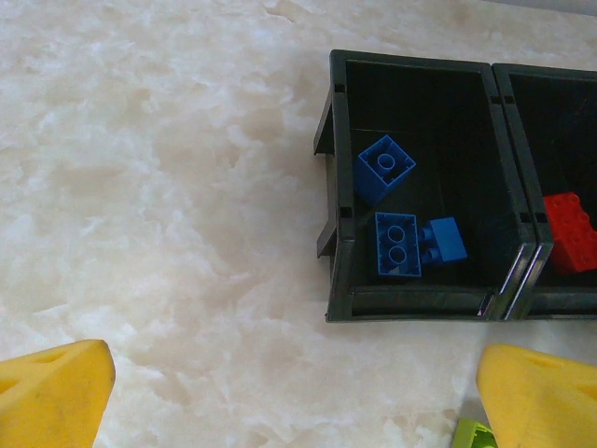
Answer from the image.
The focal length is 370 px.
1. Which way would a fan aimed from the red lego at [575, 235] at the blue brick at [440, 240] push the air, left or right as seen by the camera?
left
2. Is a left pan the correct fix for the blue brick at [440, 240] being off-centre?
no
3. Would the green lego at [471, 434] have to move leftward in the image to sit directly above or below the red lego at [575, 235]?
no
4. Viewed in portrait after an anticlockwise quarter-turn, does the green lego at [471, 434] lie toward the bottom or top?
top
